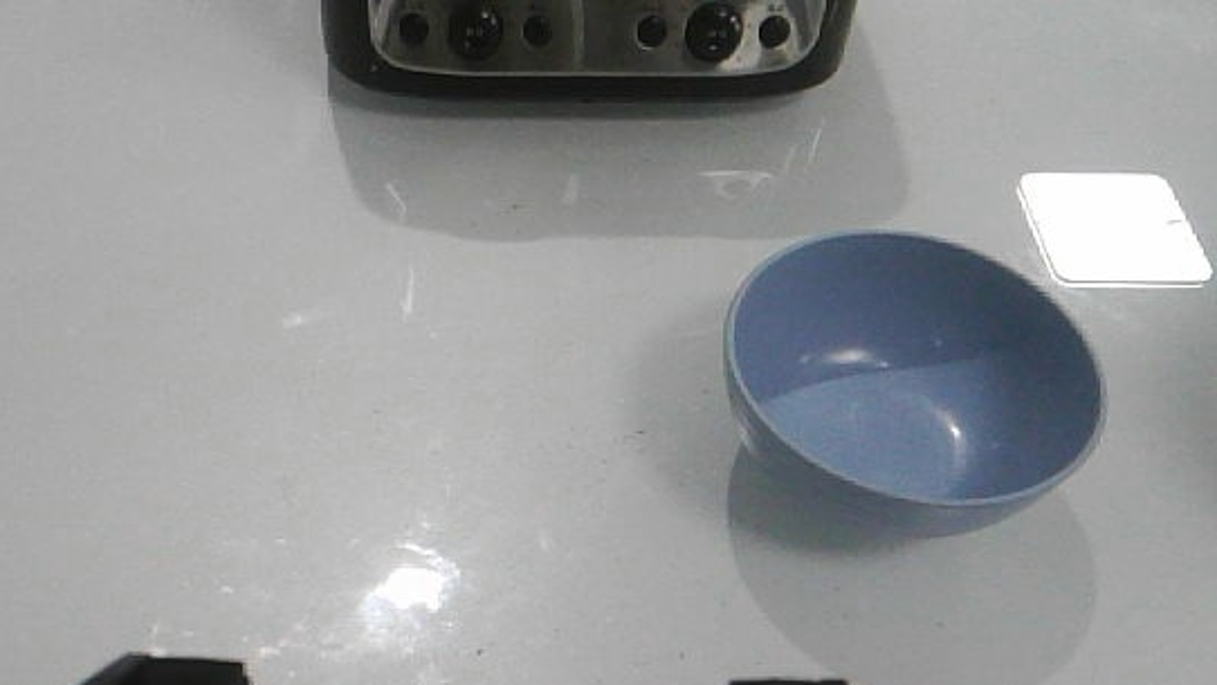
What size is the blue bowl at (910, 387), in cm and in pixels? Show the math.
Physical span ≈ 13.3 cm
Edges: (733, 303), (1084, 459)
Span in pixels = √((1084 − 733)² + (459 − 303)²) = 384 px
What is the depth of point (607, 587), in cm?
40.9
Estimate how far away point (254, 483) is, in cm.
43.4
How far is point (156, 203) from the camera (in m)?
0.53
